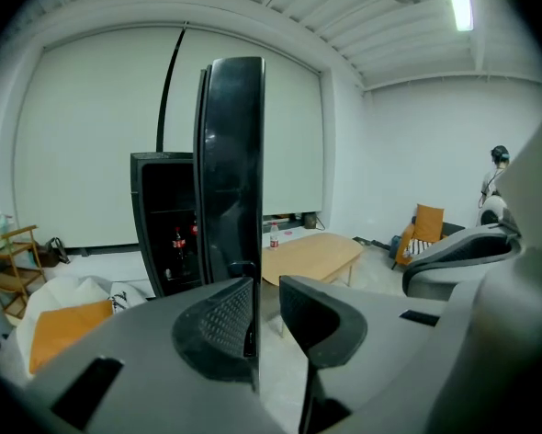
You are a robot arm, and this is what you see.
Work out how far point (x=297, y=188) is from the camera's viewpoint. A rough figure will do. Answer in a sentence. Point (x=297, y=188) sits 146 cm from the camera.
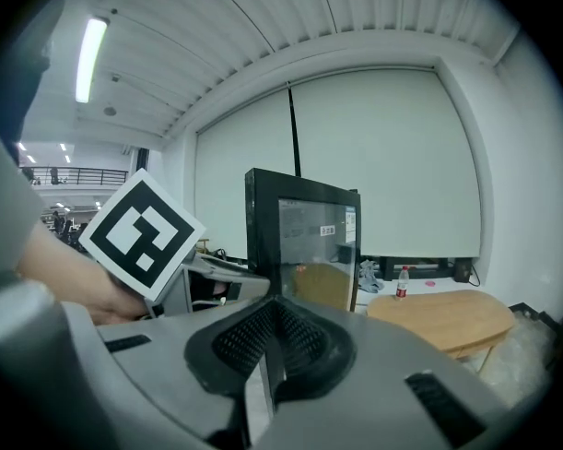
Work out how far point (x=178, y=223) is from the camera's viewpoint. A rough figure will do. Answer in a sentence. Point (x=178, y=223) sits 9 cm from the camera.
